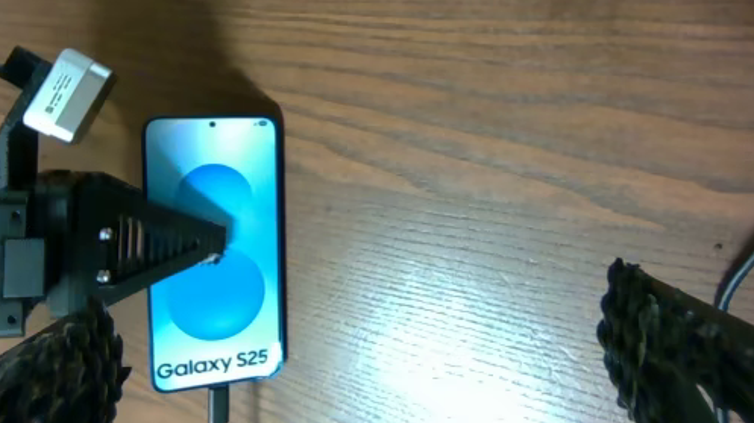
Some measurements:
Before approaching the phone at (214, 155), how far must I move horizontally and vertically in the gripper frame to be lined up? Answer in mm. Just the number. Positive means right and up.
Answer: (-74, -46)
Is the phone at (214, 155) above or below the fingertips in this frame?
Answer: above
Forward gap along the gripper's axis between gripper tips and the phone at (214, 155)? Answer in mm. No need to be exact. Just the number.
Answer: 180
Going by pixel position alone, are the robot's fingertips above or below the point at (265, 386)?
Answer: above
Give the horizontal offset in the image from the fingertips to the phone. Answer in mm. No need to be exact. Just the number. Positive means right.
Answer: -74
